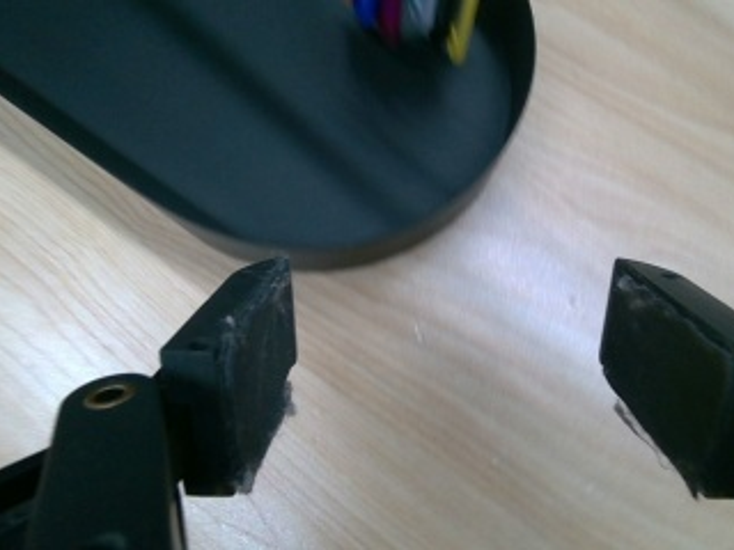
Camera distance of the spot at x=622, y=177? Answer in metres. 0.187 metres.
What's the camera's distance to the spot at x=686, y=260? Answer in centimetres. 17.9 centimetres.
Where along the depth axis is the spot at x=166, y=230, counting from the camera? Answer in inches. 7.3 inches.
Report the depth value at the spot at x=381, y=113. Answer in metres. 0.192 metres.
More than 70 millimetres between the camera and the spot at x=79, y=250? Yes.
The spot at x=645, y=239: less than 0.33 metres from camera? Yes.
